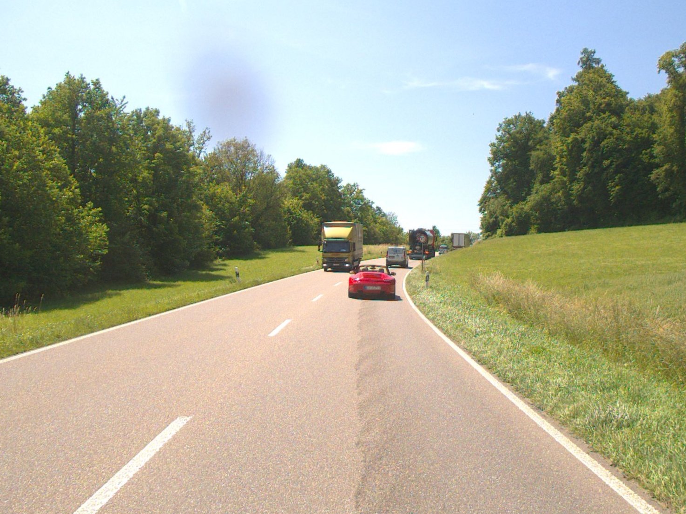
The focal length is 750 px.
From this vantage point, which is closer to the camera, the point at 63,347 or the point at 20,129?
the point at 63,347

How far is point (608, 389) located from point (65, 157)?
58.6 metres

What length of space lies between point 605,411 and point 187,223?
65931mm

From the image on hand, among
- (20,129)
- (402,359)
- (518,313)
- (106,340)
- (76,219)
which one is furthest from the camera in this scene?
(76,219)

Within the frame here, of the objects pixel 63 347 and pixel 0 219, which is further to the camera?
pixel 0 219

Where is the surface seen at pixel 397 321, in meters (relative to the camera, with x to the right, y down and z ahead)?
(1.41, 1.60, 19.55)

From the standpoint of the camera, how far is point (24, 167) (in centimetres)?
4594

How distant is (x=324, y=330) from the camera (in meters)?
16.7

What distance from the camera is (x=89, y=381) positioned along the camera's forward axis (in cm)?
950

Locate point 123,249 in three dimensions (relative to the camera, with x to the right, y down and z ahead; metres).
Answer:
(-17.90, -0.63, 61.92)

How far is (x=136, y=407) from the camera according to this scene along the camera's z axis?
7842 mm

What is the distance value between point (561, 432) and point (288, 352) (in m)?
6.41

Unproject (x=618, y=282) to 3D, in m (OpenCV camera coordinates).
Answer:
(14.21, 1.23, 38.24)

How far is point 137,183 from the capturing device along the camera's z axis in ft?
226

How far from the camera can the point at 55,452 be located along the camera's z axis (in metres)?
6.04

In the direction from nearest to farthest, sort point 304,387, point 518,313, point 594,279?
point 304,387
point 518,313
point 594,279

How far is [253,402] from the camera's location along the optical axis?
823cm

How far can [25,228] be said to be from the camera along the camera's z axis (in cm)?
5083

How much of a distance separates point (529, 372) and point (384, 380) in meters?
1.87

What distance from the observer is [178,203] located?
71.1 meters

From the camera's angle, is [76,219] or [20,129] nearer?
[20,129]

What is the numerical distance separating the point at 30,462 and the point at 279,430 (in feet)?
6.82

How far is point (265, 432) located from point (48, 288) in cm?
4657
